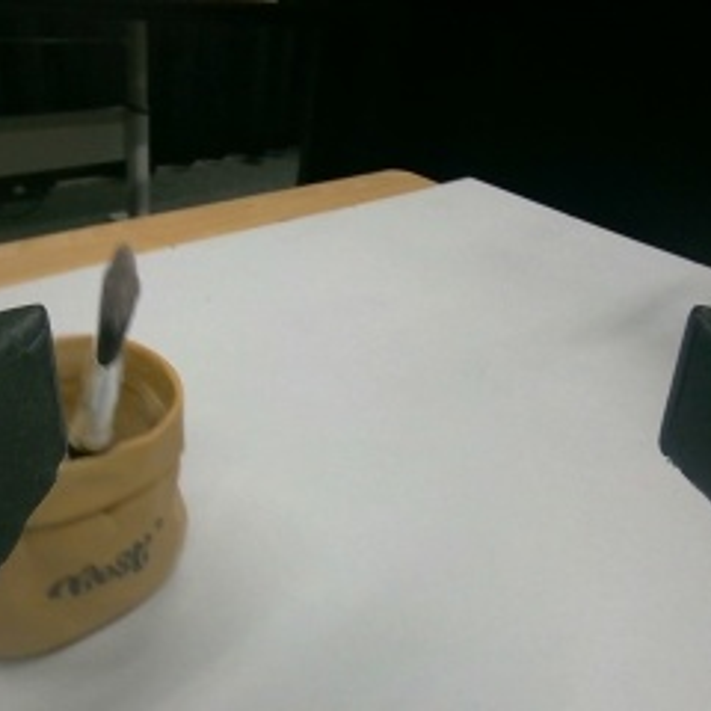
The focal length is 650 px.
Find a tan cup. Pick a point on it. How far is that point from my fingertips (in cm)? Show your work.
Where the fingertips would meet: pixel (345, 327), depth ≈ 10.8 cm
Tan cup: pixel (93, 561), depth ≈ 19.5 cm
Forward = object depth - fingertip depth = 19.5 - 10.8 = 8.7 cm
Right of the fingertips ≈ -7.3 cm
Down from the fingertips ≈ 6.7 cm
Distance = √(forward² + right² + down²) = √(8.7² + (-7.3)² + 6.7²) = 13.2 cm
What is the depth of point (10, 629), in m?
0.194
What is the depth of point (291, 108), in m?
2.829
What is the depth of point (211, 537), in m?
0.259
